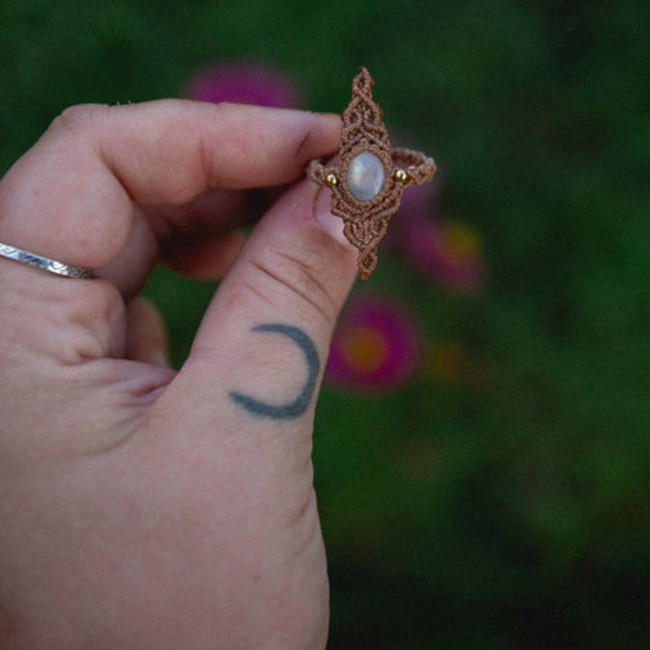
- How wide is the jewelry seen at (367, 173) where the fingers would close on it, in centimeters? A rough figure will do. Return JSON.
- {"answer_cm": 2}
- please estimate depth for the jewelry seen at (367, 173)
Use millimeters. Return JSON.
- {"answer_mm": 229}
